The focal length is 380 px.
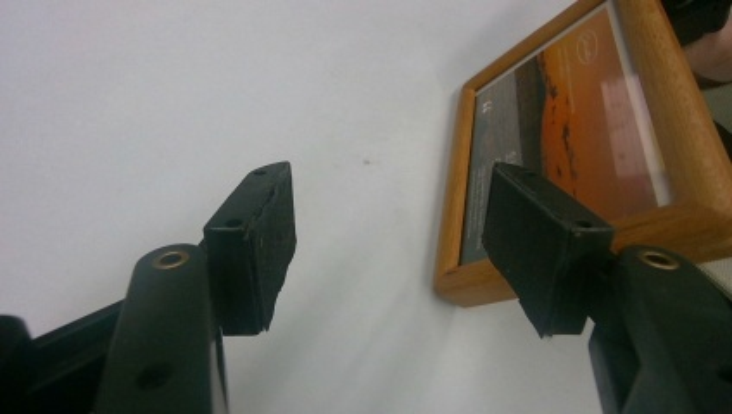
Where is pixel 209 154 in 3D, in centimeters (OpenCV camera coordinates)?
(-9.0, -3.1, 21.6)

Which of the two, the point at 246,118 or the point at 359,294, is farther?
the point at 246,118

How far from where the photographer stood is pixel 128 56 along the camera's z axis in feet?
0.795

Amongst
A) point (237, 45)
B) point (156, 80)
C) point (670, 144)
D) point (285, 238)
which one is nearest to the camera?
point (285, 238)

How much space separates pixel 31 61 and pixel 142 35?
64 mm

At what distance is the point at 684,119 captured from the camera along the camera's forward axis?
0.136 m

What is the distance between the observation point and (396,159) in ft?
0.809

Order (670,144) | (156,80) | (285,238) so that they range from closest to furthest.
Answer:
(285,238) → (670,144) → (156,80)

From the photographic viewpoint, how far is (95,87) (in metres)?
0.223

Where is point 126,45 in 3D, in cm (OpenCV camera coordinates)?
(-15.9, -10.8, 24.7)

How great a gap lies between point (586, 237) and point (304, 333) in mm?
135

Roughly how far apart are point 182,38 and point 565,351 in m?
0.314

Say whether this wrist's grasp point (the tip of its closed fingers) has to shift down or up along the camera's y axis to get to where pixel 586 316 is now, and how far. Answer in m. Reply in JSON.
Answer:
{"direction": "down", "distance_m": 0.028}

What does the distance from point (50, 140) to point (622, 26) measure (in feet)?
0.992

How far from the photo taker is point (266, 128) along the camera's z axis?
0.773 feet

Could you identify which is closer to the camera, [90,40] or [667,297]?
[667,297]

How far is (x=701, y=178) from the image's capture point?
4.79 inches

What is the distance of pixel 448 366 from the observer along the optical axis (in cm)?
18.2

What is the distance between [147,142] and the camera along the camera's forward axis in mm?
211

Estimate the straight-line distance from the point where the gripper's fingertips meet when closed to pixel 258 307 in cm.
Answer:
4.7

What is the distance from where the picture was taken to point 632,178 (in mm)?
146

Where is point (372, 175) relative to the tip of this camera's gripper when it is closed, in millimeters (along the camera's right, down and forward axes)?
(-1, -16, 127)

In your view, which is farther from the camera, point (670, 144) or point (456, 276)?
point (456, 276)

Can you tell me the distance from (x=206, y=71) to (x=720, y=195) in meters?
0.271

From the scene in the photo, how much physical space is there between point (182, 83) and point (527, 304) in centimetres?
24.0

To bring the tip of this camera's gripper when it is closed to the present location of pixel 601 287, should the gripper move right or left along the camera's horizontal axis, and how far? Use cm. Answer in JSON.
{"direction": "right", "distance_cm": 4.2}

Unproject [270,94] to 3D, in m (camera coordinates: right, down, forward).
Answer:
(-0.065, -0.076, 0.252)
